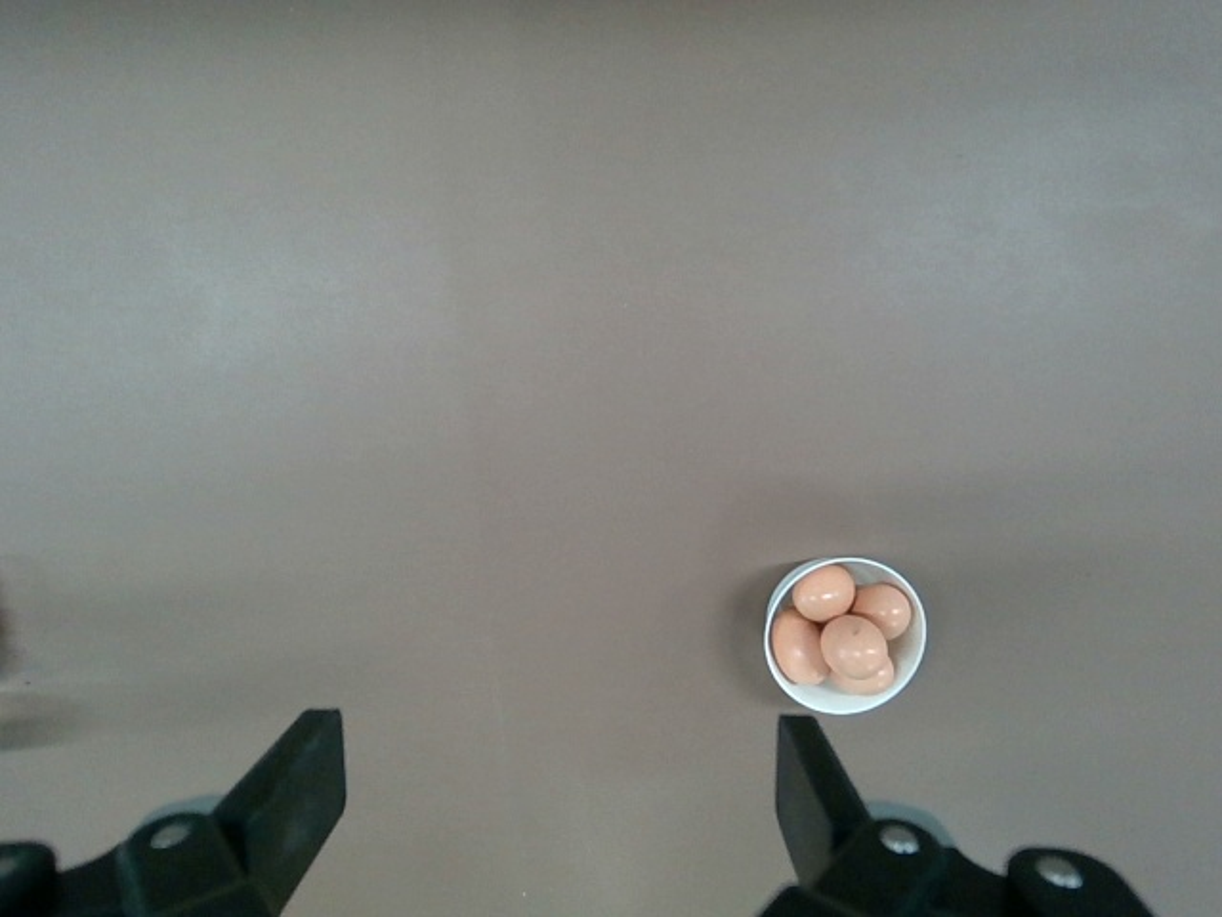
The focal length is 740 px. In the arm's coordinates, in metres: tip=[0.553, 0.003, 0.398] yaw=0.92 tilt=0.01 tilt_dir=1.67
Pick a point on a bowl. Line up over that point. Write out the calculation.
Bowl: pixel (825, 698)
Spot straight below the gripper: (591, 484)
Gap right in the picture ≈ 0.170 m
Gap up in the picture ≈ -0.154 m
Picture right, in the arm's axes = (cos(yaw), sin(yaw)) = (cos(0.92), sin(0.92)) = (0.606, 0.796)
Picture up, in the arm's axes = (-sin(yaw), cos(yaw)) = (-0.796, 0.606)
Move = gap right * picture right + gap up * picture up = 0.170 * (0.606, 0.796) + (-0.154) * (-0.796, 0.606) = (0.226, 0.042) m
Target = tip + move = (0.553, 0.003) + (0.226, 0.042) = (0.779, 0.045) m
Distance to move = sqrt(0.226^2 + 0.042^2) = 0.230 m
Already lined up (within 0.02 m)? 0.230 >= 0.02, so no
